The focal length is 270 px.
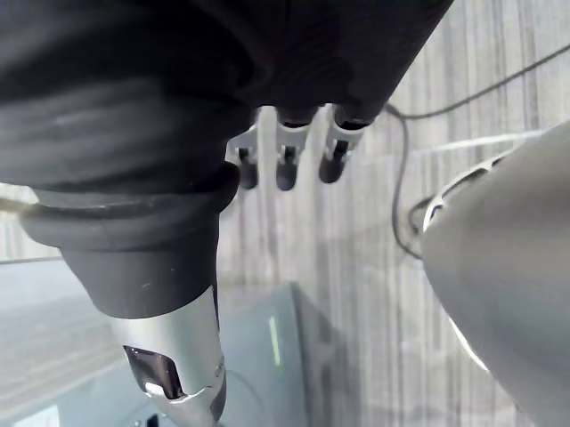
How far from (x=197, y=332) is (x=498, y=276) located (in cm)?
16.8

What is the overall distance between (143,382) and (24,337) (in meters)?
0.511

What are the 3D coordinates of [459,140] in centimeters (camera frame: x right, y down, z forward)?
(35.4, -16.4, 52.2)

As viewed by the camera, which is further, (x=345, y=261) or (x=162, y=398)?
(x=345, y=261)

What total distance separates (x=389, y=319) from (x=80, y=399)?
557mm

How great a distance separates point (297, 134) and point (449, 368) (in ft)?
2.055

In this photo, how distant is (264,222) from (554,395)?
2.081ft

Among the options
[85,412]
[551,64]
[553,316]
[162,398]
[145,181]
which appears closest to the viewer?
[145,181]

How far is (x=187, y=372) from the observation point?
0.228 ft

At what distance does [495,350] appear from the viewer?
0.512ft

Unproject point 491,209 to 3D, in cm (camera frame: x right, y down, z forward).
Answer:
(13.8, -1.0, 17.3)

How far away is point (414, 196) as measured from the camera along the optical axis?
561mm

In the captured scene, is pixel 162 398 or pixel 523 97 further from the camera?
pixel 523 97

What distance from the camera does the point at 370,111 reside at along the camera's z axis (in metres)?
0.107

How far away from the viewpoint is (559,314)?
0.382 feet

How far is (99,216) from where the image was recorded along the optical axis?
49 millimetres

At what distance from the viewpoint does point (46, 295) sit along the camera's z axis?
0.648m

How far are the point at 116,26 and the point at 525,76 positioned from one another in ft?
2.232

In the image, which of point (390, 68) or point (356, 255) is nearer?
point (390, 68)

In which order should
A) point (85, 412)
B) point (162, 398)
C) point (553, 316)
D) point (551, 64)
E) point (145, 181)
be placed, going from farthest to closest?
point (551, 64) > point (85, 412) > point (553, 316) > point (162, 398) > point (145, 181)

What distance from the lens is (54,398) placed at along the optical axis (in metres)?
0.234

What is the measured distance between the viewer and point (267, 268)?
730mm

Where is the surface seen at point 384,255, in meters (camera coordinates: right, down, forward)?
(0.236, 0.068, 0.593)
